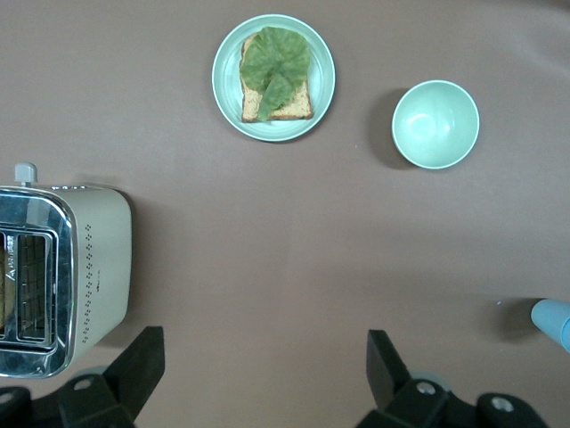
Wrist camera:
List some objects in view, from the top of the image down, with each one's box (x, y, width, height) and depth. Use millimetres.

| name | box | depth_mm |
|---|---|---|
| mint green plate | [212, 14, 124, 128] | 568 |
| green lettuce leaf | [240, 27, 70, 93] | 549 |
| bread slice | [240, 33, 74, 89] | 561 |
| mint green bowl | [392, 80, 87, 89] | 573 |
| silver toaster | [0, 162, 132, 216] | 425 |

